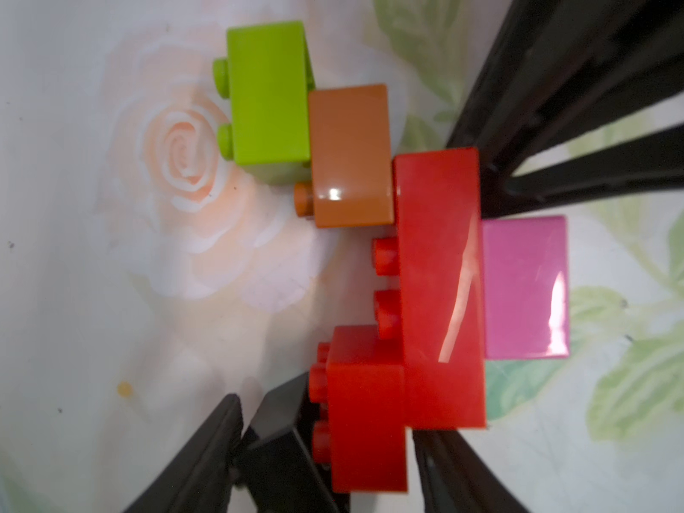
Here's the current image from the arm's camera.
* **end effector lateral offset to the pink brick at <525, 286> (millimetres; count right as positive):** +48
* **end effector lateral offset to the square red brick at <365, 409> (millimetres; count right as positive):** +9
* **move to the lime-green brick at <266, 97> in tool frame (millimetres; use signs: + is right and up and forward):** -17, +87, +25
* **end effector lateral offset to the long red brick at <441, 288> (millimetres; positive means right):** +28
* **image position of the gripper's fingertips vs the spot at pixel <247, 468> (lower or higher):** higher
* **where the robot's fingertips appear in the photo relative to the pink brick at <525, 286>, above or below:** below
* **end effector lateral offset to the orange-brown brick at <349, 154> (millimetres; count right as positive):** +5
